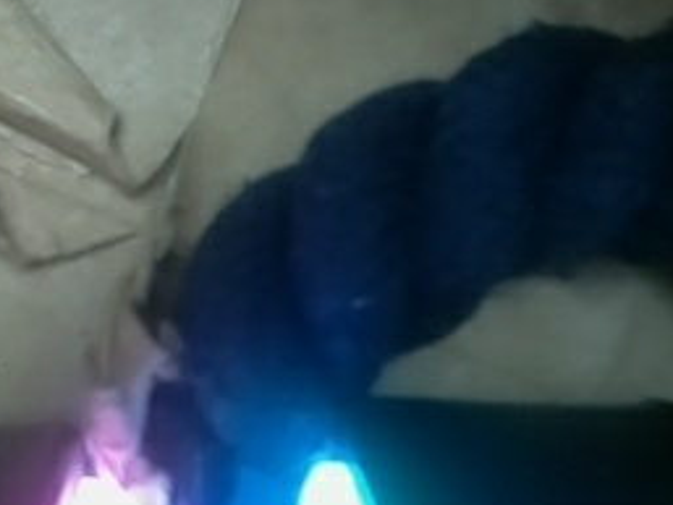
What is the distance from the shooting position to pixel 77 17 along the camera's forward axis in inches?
3.12

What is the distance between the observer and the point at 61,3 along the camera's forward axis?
0.08 m

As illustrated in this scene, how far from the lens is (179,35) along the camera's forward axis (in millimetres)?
83

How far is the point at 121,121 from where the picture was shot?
0.08m

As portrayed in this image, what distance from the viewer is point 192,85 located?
83mm

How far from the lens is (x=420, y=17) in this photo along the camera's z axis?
88mm

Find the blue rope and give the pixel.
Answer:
[535, 194]

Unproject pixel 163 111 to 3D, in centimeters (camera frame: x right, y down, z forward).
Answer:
(-1.6, -1.4, 8.2)

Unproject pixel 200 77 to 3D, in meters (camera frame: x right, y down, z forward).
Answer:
(-0.013, -0.017, 0.083)

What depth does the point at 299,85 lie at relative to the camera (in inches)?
3.37

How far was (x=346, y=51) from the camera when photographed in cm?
8.7
